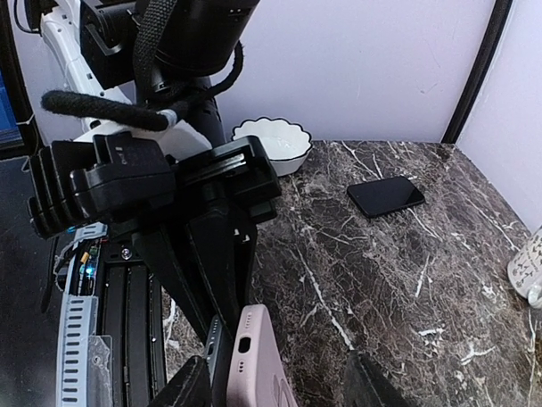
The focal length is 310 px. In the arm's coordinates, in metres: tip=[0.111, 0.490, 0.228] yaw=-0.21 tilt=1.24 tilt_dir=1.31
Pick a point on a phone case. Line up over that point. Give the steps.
Phone case: at (260, 399)
Going straight down, the gripper lands at: (268, 388)
Error right in the image ≈ -0.003 m
Error up in the image ≈ -0.007 m
Image right, in the arm's axes = (cos(yaw), sin(yaw)) = (cos(-0.21), sin(-0.21)) = (0.978, -0.208)
Image up, in the arm's axes = (-sin(yaw), cos(yaw)) = (0.208, 0.978)
Move = error right · image right + error up · image up = -0.003 · (0.978, -0.208) + (-0.007) · (0.208, 0.978) = (-0.004, -0.006) m
Goal = tip + move = (0.111, 0.490) + (-0.004, -0.006) = (0.107, 0.484) m
Length of the move = √((-0.004)² + (-0.006)²) = 0.007 m
Lined up before the move (within 0.02 m)? 0.007 < 0.02, so yes
